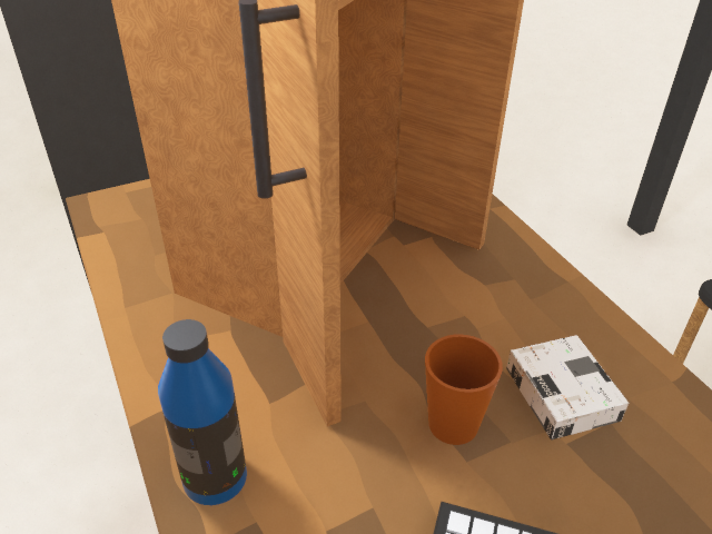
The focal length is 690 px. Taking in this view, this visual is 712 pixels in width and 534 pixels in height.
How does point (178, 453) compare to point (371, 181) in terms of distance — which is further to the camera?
point (371, 181)

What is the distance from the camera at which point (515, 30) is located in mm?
661

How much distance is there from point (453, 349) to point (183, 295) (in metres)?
0.320

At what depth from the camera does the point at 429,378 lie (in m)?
0.576

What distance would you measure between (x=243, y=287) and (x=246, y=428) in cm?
14.7

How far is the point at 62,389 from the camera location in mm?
1858

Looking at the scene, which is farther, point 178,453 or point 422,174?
point 422,174

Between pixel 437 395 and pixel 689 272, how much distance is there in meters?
1.973

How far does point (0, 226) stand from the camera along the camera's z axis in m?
2.415

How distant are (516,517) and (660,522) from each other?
0.117 meters

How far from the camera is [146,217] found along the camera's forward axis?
2.883 feet

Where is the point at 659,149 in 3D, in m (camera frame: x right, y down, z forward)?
(0.978, -0.379, 2.224)

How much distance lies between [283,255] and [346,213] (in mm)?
277

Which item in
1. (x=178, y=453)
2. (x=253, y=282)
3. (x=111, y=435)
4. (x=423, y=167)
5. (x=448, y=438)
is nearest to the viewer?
(x=178, y=453)

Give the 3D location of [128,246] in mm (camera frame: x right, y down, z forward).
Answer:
(-275, -25, 833)

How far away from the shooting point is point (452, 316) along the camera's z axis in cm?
74.5

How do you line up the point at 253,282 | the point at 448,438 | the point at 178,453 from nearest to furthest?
the point at 178,453 → the point at 448,438 → the point at 253,282

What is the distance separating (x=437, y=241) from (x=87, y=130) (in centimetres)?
62.7

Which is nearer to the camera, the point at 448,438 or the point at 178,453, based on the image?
the point at 178,453

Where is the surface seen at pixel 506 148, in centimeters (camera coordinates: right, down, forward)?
(62.5, -49.1, 285.9)

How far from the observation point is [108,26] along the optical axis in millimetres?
1033

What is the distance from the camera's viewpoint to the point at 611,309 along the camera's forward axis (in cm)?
75.6

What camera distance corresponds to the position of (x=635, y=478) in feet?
1.949
